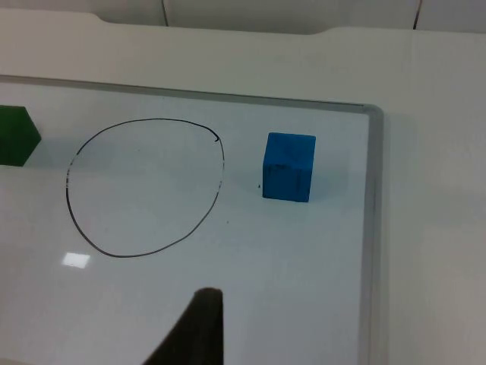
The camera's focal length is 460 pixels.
(1) If the camera were level and pointing due north, would the green cube @ (19, 134) be toward the east or west?
Solution: west
(2) If some code reports x(the blue cube @ (289, 152)) < x(the green cube @ (19, 134)) for this photo, which way across the image, right or left, does its x-axis run?
Solution: left
